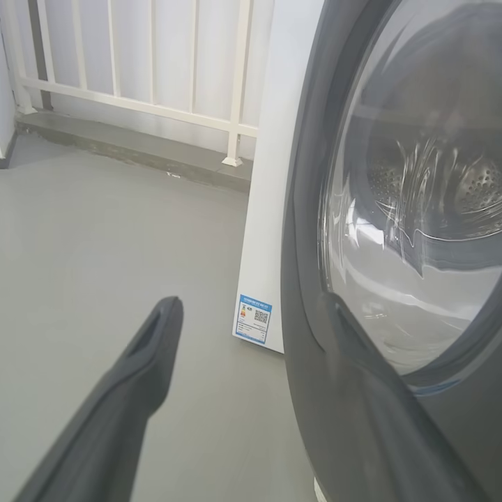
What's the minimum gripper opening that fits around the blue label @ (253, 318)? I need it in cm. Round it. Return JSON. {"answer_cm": 7}
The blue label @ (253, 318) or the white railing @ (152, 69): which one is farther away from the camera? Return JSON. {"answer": "white railing"}
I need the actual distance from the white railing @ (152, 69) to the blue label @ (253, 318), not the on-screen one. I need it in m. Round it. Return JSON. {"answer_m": 1.10}
